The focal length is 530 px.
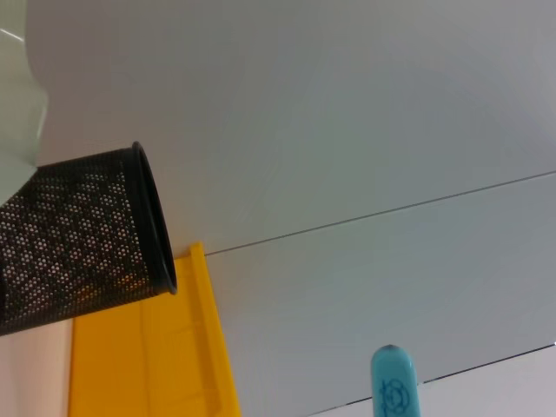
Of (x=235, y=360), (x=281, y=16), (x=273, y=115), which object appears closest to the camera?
(x=281, y=16)

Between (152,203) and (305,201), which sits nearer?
(152,203)

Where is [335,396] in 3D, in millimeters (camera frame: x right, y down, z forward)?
(92, 270, 773)

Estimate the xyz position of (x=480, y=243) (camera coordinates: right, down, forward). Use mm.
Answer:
(239, 38, 613)

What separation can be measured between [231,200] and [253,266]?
0.310 ft

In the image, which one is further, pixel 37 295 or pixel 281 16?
pixel 281 16

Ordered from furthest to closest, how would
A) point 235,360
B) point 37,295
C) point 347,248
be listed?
point 235,360, point 347,248, point 37,295

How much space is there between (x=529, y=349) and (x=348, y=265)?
43.6 centimetres

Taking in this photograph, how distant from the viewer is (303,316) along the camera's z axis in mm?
618

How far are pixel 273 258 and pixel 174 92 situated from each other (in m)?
0.213

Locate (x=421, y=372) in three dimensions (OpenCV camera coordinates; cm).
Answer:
(22.1, 23.9, 79.0)

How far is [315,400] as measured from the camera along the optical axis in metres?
0.767

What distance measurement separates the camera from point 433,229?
573 mm

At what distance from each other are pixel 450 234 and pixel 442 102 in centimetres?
18.0

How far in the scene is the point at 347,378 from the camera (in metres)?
0.746

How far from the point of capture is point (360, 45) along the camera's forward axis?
40.3cm

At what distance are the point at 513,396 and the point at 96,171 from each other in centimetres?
75.7

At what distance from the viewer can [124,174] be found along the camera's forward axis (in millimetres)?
249

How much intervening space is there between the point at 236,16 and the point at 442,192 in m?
0.286

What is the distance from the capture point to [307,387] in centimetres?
73.6

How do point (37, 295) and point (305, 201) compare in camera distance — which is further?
point (305, 201)

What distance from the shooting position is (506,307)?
72.5cm

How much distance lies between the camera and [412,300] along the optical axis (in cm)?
65.4
